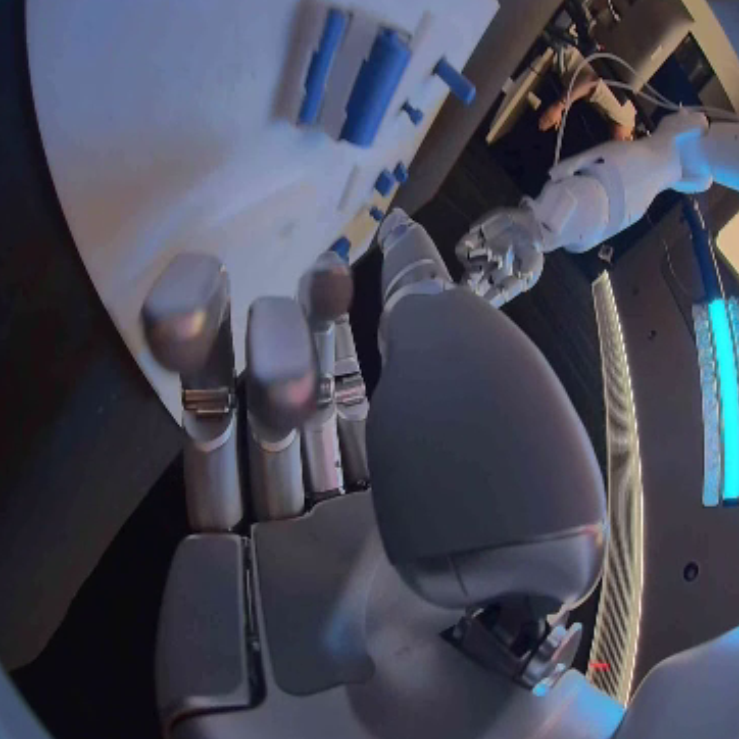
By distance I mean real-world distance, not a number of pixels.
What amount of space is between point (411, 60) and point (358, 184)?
0.123m

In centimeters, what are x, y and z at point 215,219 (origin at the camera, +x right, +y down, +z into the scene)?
(-9.0, -6.6, 13.4)

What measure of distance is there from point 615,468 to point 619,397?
47.3 cm

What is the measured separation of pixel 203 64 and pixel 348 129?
0.312 ft

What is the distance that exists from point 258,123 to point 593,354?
249.9 centimetres

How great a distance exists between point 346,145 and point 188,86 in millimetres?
147

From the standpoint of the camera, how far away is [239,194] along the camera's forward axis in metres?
0.138

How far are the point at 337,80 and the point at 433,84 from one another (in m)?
0.163

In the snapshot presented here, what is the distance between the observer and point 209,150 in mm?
99

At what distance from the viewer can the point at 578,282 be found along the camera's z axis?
2037 millimetres

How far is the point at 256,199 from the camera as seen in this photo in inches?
6.03

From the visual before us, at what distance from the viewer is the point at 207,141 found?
0.094 m

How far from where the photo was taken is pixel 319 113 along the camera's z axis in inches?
4.92

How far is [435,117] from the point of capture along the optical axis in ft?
1.017

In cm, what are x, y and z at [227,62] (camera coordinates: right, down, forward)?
(-6.0, -9.6, 7.3)

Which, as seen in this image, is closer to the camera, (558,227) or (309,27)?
(309,27)

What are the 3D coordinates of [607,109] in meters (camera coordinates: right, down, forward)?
(1.282, -1.093, 0.835)

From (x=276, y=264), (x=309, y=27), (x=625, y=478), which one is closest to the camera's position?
(x=309, y=27)

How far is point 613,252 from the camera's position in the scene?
197.3 cm

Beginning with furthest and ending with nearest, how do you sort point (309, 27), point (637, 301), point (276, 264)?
1. point (637, 301)
2. point (276, 264)
3. point (309, 27)

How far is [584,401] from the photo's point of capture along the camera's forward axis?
149.8 centimetres

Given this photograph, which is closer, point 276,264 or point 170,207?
point 170,207

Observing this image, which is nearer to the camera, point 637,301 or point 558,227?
point 558,227
